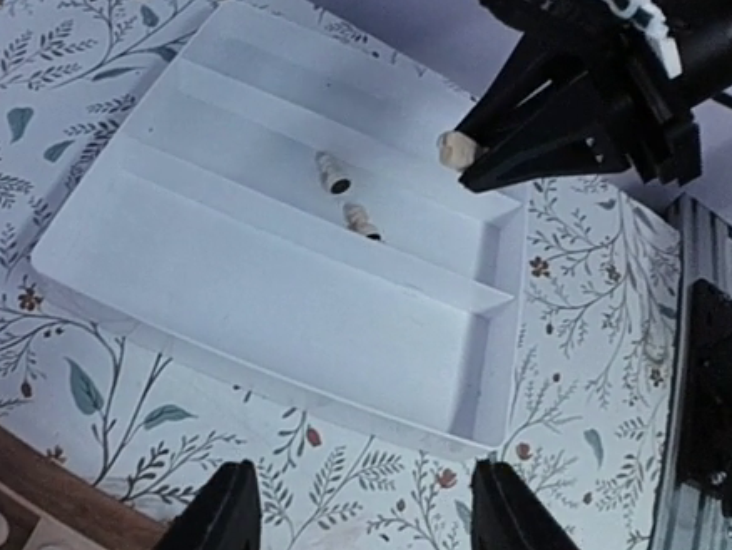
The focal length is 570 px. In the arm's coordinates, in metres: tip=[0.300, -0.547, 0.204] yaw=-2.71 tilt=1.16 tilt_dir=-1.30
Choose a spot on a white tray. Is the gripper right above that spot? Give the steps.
White tray: at (199, 231)
Going straight down, the gripper lands at: (229, 547)
Offset right in the image ~ -0.038 m
Offset up in the image ~ 0.176 m
Image right, in the arm's axes = (cos(yaw), sin(yaw)) = (cos(-2.71), sin(-2.71)) = (-0.908, -0.418)
Image up, in the arm's axes = (-sin(yaw), cos(yaw)) = (0.418, -0.908)
Move = offset right * image right + offset up * image up = -0.038 * (-0.908, -0.418) + 0.176 * (0.418, -0.908) = (0.108, -0.144) m
Goal = tip + move = (0.300, -0.547) + (0.108, -0.144) = (0.408, -0.691) m
Distance to move = sqrt(0.108**2 + (-0.144)**2) = 0.180 m
Lined up (within 0.02 m)? 0.180 >= 0.02, so no
